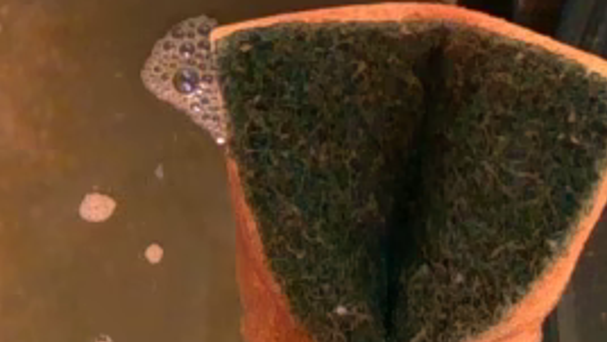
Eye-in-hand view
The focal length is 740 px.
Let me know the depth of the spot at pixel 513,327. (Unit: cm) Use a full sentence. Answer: From the viewpoint of this photo, the spot at pixel 513,327 is 8.5 cm away.
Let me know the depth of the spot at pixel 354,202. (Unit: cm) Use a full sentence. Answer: From the viewpoint of this photo, the spot at pixel 354,202 is 8.5 cm away.
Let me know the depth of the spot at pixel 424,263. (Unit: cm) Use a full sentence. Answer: From the viewpoint of this photo, the spot at pixel 424,263 is 8.4 cm away.
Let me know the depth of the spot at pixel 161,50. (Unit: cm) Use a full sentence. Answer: From the viewpoint of this photo, the spot at pixel 161,50 is 20.2 cm away.
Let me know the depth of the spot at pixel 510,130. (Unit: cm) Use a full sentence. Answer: From the viewpoint of this photo, the spot at pixel 510,130 is 8.2 cm away.
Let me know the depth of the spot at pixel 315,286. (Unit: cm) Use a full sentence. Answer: From the viewpoint of this photo, the spot at pixel 315,286 is 8.4 cm away.
